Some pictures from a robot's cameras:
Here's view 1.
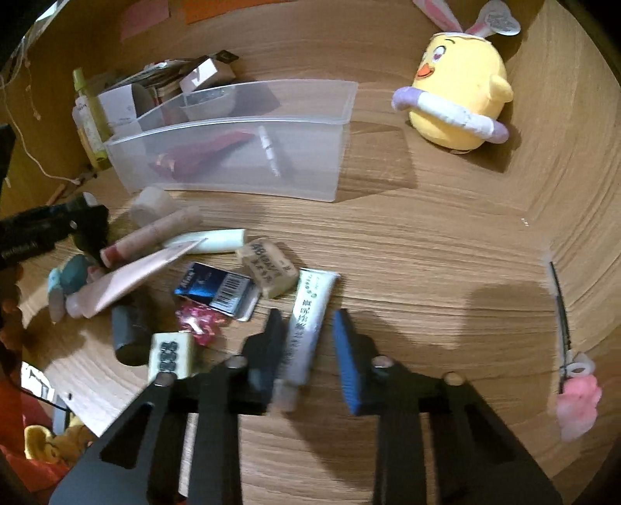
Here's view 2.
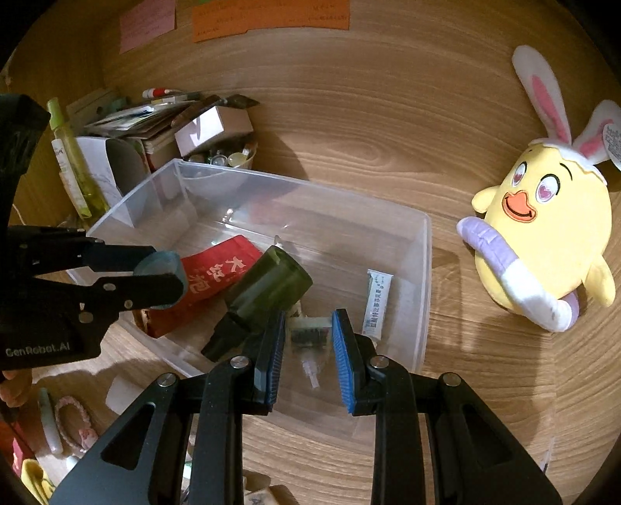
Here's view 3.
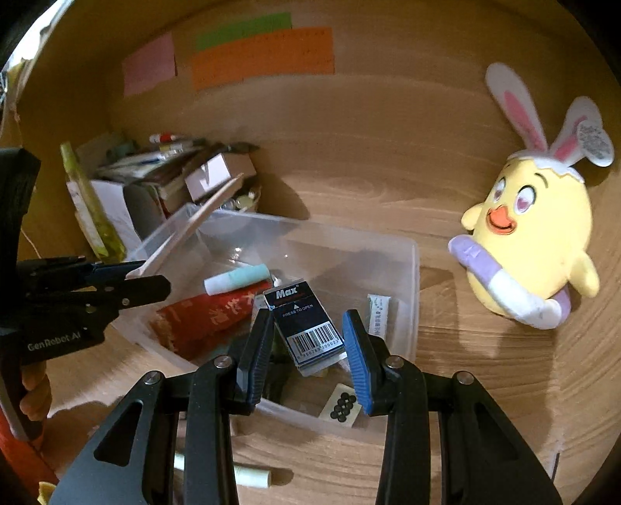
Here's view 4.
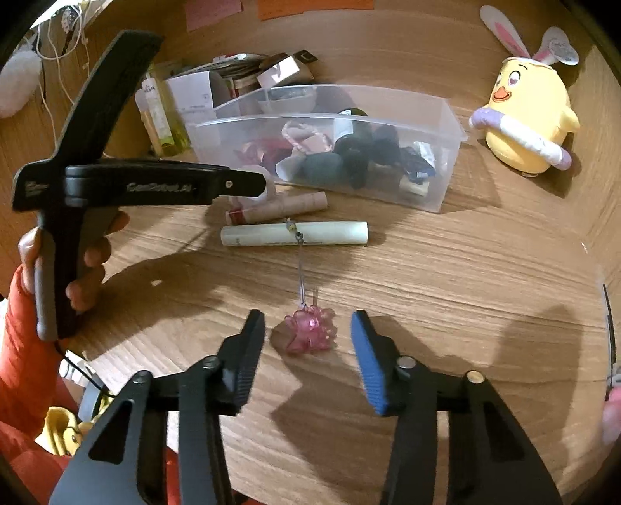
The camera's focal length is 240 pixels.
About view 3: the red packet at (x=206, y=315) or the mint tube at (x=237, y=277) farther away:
The mint tube.
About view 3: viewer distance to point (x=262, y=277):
0.256 m.
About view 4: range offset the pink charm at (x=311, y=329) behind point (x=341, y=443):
0.040 m.
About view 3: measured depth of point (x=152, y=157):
0.245 m.
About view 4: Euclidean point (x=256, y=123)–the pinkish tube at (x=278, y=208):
0.078 m.
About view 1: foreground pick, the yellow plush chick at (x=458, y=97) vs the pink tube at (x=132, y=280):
The pink tube.
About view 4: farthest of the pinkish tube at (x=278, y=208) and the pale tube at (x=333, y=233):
The pinkish tube.
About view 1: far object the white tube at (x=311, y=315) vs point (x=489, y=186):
Point (x=489, y=186).
